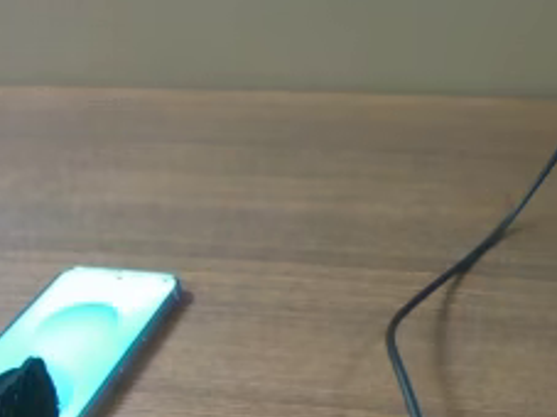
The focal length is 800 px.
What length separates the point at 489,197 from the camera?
1.598 feet

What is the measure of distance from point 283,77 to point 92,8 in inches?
6.48

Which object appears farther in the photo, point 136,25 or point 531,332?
point 136,25

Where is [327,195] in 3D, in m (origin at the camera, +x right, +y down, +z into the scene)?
(0.033, -0.009, 0.513)

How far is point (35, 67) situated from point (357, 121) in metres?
0.294

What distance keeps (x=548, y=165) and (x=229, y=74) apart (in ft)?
0.940

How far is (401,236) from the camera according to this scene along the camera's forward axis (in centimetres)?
46.2

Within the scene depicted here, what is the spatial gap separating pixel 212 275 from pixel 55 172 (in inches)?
7.10

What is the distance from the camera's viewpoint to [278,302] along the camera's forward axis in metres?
0.426

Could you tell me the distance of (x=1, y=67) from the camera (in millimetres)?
729

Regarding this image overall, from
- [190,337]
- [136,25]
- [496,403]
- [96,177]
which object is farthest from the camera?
[136,25]

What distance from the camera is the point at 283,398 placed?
0.367 metres

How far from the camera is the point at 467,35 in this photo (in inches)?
23.76

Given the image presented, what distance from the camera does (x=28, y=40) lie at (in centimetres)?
70.8

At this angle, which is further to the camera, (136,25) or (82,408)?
(136,25)

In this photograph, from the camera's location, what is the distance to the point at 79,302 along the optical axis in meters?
0.433

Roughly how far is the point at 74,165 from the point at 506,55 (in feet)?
1.077

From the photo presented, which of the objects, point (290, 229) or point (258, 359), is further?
point (290, 229)

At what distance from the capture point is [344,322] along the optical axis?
40.5 cm

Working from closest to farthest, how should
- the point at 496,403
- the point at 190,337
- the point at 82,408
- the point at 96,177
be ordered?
the point at 496,403, the point at 82,408, the point at 190,337, the point at 96,177

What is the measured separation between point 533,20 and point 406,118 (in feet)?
0.413

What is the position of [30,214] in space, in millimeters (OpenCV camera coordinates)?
(-148, 2, 532)

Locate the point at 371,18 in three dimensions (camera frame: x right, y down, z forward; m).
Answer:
(0.074, -0.150, 0.617)
